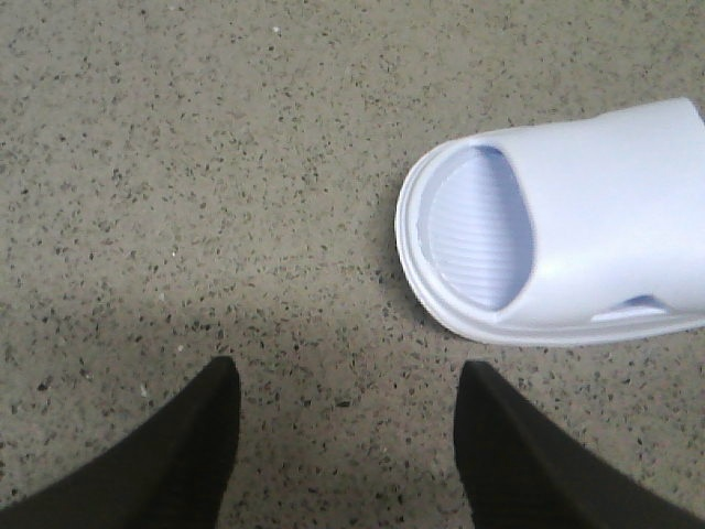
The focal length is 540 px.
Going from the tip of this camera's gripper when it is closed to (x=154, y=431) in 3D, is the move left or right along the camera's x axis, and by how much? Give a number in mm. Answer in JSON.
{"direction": "left", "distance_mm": 29}

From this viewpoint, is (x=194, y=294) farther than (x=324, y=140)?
No

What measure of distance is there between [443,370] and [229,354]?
0.283 ft

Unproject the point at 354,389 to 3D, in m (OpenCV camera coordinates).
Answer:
(0.000, 0.058, 0.215)

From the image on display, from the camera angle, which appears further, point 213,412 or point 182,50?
point 182,50

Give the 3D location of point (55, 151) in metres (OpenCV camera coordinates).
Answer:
(-0.130, -0.040, 0.240)

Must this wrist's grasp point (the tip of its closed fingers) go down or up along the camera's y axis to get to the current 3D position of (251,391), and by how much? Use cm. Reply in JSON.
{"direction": "down", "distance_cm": 2.4}

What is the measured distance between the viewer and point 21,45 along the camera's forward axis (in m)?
0.260

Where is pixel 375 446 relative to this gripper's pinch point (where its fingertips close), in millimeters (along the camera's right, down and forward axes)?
(9, 45, 91)

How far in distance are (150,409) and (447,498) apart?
0.378 feet

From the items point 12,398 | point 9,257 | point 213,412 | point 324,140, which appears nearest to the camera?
point 213,412

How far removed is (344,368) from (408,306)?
0.125ft

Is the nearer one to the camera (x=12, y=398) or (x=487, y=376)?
(x=487, y=376)

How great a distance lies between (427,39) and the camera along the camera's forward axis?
29.3 centimetres

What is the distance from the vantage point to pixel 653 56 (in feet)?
1.005

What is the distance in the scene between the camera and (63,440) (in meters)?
0.195

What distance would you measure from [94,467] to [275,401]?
0.140 meters

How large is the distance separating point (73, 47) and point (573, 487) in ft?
0.921

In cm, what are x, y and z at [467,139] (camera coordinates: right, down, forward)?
(5.0, -4.5, 23.9)

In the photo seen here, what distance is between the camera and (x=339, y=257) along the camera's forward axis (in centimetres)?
23.6

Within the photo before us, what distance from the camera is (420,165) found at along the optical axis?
0.760ft

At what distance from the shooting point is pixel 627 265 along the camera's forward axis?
200 mm

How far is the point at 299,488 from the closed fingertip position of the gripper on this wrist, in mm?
102

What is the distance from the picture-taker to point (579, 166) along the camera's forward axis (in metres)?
0.214

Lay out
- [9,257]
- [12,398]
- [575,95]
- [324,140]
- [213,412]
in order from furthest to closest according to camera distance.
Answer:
1. [575,95]
2. [324,140]
3. [9,257]
4. [12,398]
5. [213,412]

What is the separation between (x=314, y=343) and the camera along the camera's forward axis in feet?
0.722

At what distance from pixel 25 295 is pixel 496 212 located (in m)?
0.191
